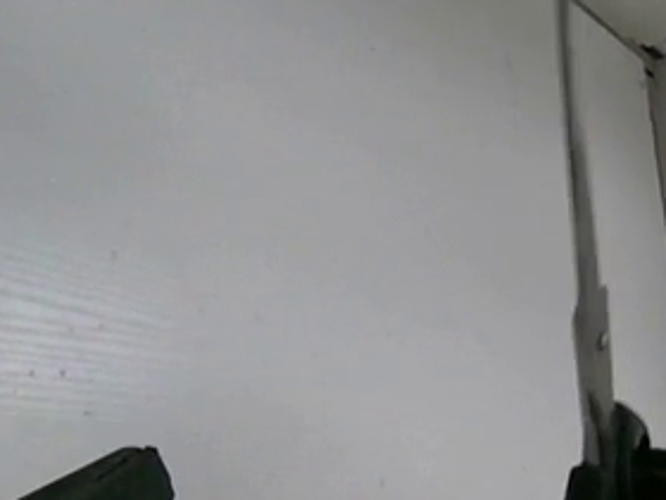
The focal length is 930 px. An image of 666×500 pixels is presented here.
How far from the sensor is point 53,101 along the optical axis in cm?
44.5

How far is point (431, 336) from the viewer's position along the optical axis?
1.934 ft

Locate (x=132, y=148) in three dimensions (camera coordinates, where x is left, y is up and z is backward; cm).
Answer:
(9.3, 4.6, -46.6)

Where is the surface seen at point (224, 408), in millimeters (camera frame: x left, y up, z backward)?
(52, -77, -460)

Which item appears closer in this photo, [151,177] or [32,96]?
[32,96]

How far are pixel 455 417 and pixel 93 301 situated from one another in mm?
254

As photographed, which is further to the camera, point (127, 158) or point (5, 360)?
point (127, 158)

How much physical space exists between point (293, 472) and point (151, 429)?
0.279 ft

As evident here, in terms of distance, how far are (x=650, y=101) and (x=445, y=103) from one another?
1.353 feet

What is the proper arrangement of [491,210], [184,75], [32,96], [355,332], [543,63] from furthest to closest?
[543,63] → [491,210] → [355,332] → [184,75] → [32,96]

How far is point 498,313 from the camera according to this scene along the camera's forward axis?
0.651 m

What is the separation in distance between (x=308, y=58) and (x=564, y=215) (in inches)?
11.24

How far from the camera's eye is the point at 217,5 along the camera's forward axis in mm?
534

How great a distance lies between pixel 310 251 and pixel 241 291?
59mm

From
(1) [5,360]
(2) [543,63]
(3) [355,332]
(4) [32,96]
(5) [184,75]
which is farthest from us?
(2) [543,63]

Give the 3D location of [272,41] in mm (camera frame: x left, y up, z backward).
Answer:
(32, 117, -558)

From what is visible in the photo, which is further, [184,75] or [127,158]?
[184,75]

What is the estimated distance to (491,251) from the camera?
0.666 metres

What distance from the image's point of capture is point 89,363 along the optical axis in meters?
0.417

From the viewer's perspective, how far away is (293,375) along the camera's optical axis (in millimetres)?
497

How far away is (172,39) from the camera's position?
1.656 ft

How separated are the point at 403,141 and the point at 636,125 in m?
0.392

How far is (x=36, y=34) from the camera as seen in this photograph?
44.8 centimetres
